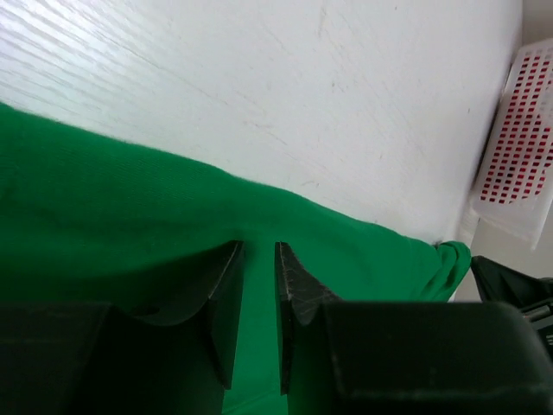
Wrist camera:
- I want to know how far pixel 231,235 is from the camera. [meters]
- 0.144 m.
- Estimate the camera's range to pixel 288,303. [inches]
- 3.2 in.
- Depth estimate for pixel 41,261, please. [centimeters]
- 8.9 cm.
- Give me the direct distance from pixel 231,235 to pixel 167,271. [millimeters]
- 32 mm.
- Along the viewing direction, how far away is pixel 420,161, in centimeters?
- 32.0 cm.
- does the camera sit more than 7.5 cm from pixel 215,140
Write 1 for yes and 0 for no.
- 1
